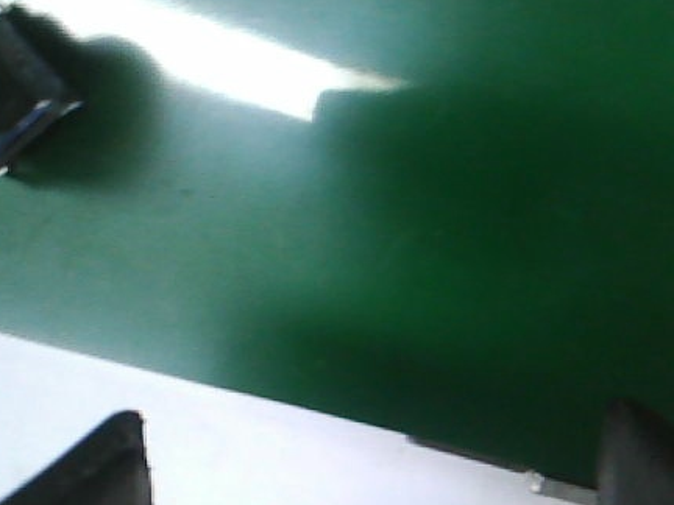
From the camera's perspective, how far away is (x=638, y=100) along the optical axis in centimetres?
18.5

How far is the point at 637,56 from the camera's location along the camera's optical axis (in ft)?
0.60

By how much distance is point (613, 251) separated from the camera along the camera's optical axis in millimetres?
191

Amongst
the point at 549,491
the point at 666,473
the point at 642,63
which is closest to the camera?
the point at 666,473

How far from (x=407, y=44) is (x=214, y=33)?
0.05 metres

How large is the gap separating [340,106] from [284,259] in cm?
4.1

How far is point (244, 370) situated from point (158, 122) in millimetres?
67

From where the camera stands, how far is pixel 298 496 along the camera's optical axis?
0.27m

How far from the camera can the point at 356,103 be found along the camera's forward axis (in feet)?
0.62

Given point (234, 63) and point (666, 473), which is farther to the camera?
point (234, 63)

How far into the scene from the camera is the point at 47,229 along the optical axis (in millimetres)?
199

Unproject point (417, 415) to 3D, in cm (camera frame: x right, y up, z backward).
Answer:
(2.1, -4.3, -20.0)

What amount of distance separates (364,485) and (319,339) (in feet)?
0.32

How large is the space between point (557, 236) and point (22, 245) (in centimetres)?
13.5

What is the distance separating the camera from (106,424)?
10.8 centimetres

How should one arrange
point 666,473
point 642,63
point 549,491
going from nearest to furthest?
point 666,473
point 642,63
point 549,491

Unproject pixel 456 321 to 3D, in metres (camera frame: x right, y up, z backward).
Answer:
(0.031, -0.018, -0.196)

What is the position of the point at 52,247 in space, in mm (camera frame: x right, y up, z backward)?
(-72, 1, -200)

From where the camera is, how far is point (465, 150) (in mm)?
189

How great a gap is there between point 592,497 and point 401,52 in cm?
12.6

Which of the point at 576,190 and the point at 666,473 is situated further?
the point at 576,190

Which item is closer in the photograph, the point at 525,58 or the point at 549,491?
the point at 525,58

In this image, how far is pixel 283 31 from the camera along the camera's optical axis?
0.614 ft
